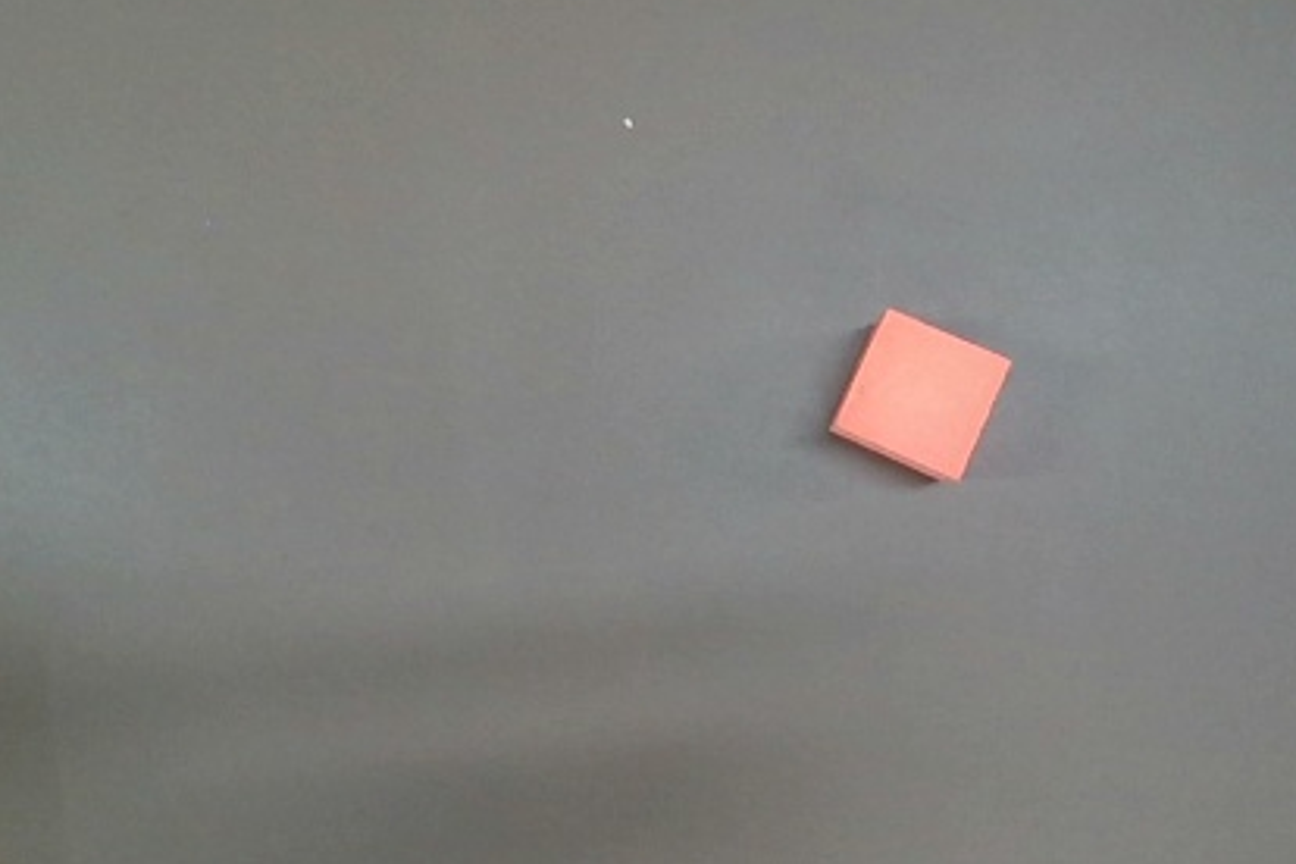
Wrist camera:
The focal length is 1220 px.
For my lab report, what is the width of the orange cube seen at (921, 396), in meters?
0.065 meters
